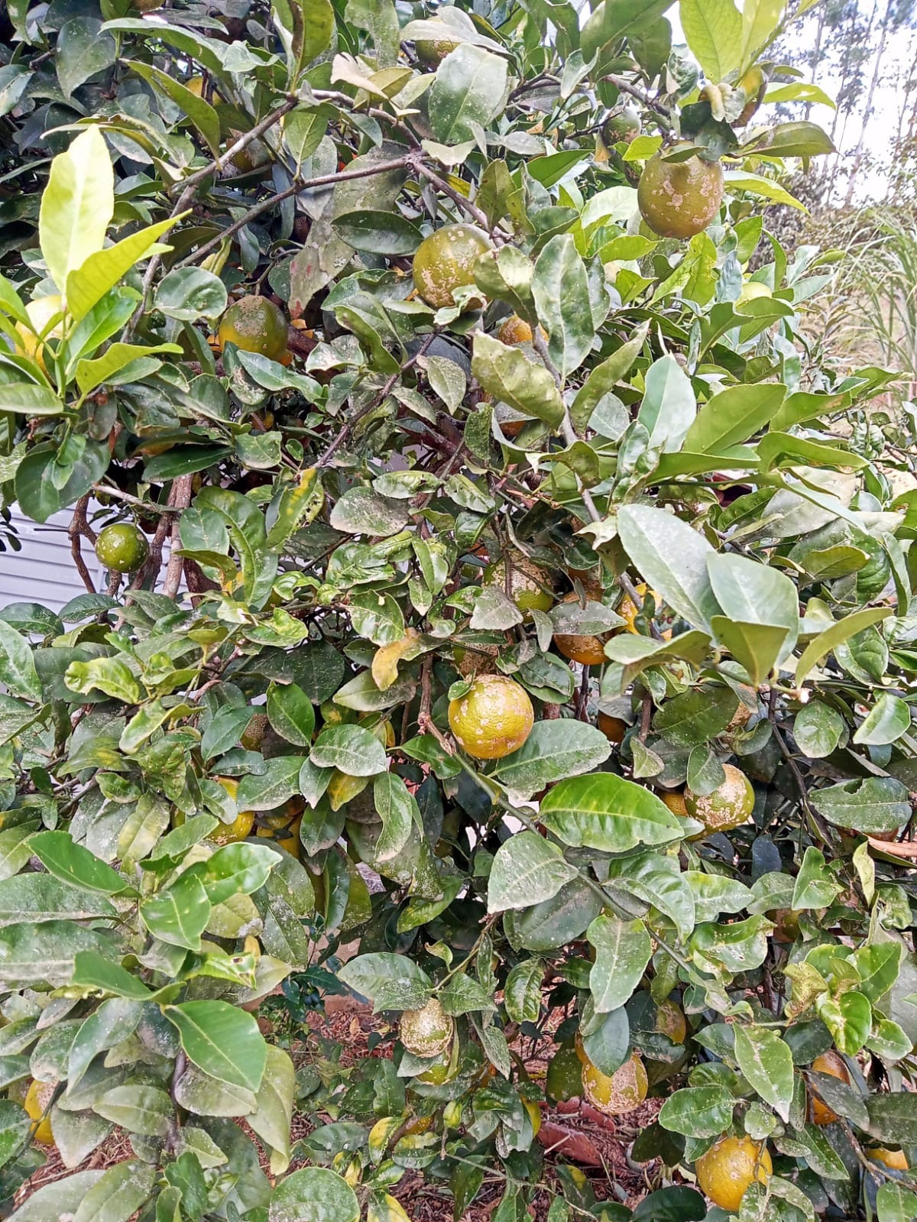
the green leaf located at [76, 205] width across: 4.5 cm.
the ripe orange located at [680, 195] width across: 6.7 cm.
depth at the brown branch located at [285, 196]: 70.2 cm.
the green leaf located at [76, 205] major axis length: 10.4 cm.
the brown branch located at [285, 196] / the ripe orange located at [680, 195] distance: 30.1 cm.
the green leaf located at [76, 205] depth from viewpoint: 57.0 cm.
